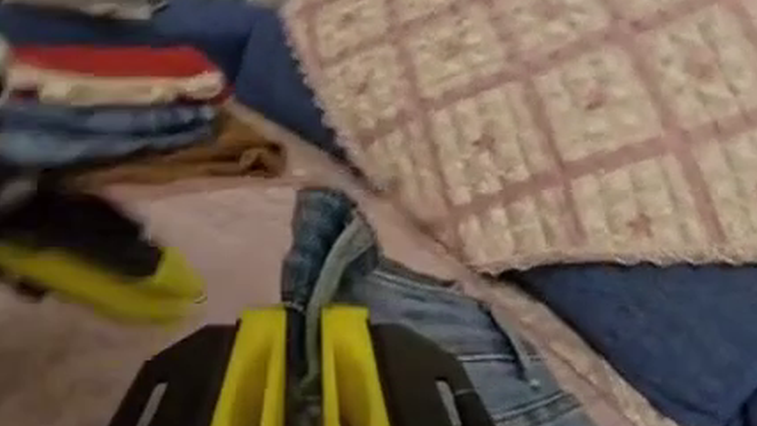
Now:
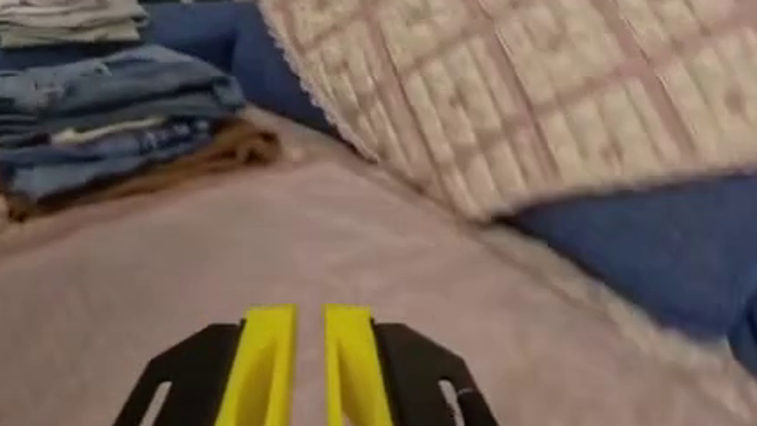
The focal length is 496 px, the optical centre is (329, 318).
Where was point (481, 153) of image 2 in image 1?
[502, 203]
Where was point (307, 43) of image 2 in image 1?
[328, 58]
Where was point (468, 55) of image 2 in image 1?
[502, 100]
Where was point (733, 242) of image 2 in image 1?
[741, 331]
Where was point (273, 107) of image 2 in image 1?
[280, 118]
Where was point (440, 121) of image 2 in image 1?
[462, 163]
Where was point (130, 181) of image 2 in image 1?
[121, 167]
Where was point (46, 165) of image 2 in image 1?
[33, 131]
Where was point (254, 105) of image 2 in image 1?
[260, 113]
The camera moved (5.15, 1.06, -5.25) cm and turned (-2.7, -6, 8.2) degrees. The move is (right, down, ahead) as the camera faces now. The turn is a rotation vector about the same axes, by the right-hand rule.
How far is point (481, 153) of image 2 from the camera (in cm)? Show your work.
In image 1: (502, 203)
Lens distortion: too large to triangulate
Estimated depth ~ 62.7 cm
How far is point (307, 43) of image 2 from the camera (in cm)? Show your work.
In image 1: (328, 58)
Lens distortion: too large to triangulate
Estimated depth ~ 82.2 cm
